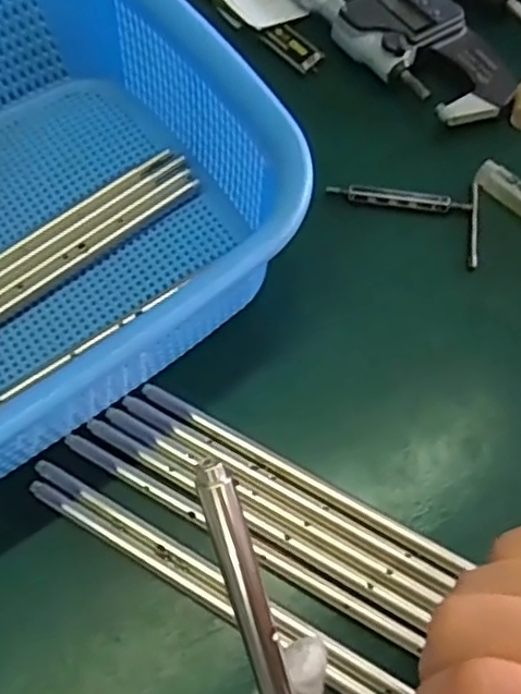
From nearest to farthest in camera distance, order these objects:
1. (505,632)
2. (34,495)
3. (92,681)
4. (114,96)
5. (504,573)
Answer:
(505,632) → (504,573) → (92,681) → (34,495) → (114,96)

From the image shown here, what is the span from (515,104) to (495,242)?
0.248 feet

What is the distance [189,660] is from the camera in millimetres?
276

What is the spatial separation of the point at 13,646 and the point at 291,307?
7.32 inches

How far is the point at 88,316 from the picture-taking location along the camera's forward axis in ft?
1.105

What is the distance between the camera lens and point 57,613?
28.3 centimetres

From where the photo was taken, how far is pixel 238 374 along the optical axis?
13.15 inches

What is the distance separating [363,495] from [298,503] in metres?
0.028

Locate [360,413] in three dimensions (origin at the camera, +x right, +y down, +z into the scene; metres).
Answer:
(0.044, 0.029, 0.319)

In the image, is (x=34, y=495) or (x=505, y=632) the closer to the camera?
(x=505, y=632)

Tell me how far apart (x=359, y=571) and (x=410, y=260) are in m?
0.148

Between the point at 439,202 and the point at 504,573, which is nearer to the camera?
the point at 504,573

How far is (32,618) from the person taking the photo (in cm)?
28.4

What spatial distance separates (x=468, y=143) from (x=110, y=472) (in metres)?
0.235

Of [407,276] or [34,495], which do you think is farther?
[407,276]

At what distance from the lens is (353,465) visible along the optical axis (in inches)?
11.98

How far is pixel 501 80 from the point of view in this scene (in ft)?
1.216

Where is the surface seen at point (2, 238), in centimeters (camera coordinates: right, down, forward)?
(-12.3, -5.2, 35.4)

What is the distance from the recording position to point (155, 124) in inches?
14.78

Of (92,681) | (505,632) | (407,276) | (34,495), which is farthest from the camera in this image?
(407,276)

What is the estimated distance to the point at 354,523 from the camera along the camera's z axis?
0.287 meters

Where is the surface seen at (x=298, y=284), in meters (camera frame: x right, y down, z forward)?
(0.018, -0.030, 0.352)

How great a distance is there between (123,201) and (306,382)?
0.122 m
